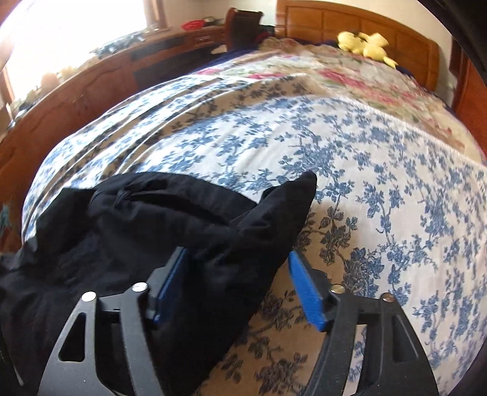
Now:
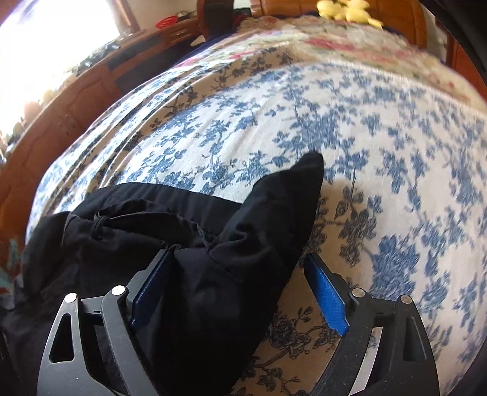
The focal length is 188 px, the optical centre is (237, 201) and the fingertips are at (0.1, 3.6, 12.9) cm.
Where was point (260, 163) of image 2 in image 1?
[266, 178]
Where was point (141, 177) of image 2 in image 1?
[162, 171]
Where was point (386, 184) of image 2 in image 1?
[364, 209]
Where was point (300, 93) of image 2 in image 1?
[307, 124]
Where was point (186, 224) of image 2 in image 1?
[207, 209]
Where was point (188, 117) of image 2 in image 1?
[207, 127]
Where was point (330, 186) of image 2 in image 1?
[318, 204]
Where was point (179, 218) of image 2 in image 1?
[201, 204]
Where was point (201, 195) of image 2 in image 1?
[223, 189]
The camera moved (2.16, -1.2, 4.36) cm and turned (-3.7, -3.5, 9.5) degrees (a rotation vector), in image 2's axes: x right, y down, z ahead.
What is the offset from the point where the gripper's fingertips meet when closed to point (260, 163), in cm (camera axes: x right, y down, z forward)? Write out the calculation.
Match in image 1: (266, 178)
Lens distortion: small
Corrected for the turn = (266, 178) rotated by (3.7, 3.5, -9.5) degrees = (273, 160)
Parallax in x = 273 - 260 = 13 px
Pixels from centre = 273 - 237 = 36 px
Depth = (focal length * move right - pixels from centre * move ahead) / parallax = (188 * 2.16 - 36 * 4.36) / 13 = (406.08 - 156.96) / 13 = 249.12 / 13 = 19.2 cm
Right of the camera = (x - centre x) * depth / focal length = (260 - 237) * 19.2 / 188 = 2.3 cm
Down from the camera = (y - centre y) * depth / focal length = (163 - 201) * 19.2 / 188 = -3.9 cm
From the fingertips = (right, down, depth) - fingertips = (2.3, -3.9, 19.2) - (0.1, 3.6, 12.9) = (2.2, -7.5, 6.3) cm
Between the fingers? no
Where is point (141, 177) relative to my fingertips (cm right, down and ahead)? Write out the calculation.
Match in image 1: (162, 171)
Lens distortion: too large to triangulate
Depth ≈ 22.1 cm
Right of the camera ≈ -12.6 cm
Down from the camera ≈ -3.1 cm
From the fingertips = (right, down, depth) - fingertips = (-12.6, -3.1, 22.1) - (0.1, 3.6, 12.9) = (-12.7, -6.7, 9.2) cm
Between the fingers? no
